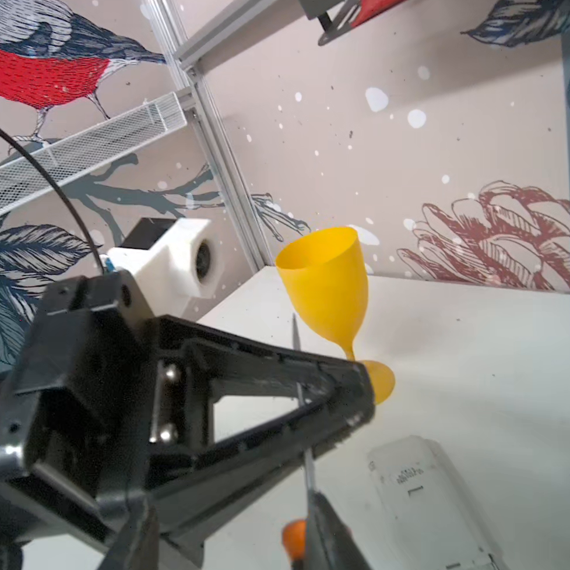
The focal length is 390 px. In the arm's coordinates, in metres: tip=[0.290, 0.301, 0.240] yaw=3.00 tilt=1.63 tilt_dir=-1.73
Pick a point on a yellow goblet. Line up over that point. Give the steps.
Yellow goblet: pixel (322, 268)
Spot straight below the gripper: below the image
Offset right in the image ≈ 0.065 m
Offset up in the image ≈ 0.262 m
Image right, in the arm's axes = (cos(yaw), sin(yaw)) = (cos(3.00), sin(3.00)) = (-0.990, 0.141)
Image up, in the arm's axes = (-sin(yaw), cos(yaw)) = (-0.141, -0.990)
Move = offset right · image right + offset up · image up = 0.065 · (-0.990, 0.141) + 0.262 · (-0.141, -0.990) = (-0.101, -0.250) m
New position = tip + move = (0.290, 0.301) + (-0.101, -0.250) = (0.189, 0.051) m
Distance to move = √((-0.101)² + (-0.250)²) = 0.270 m
Lined up to begin with (within 0.02 m)? 0.270 ≥ 0.02, so no
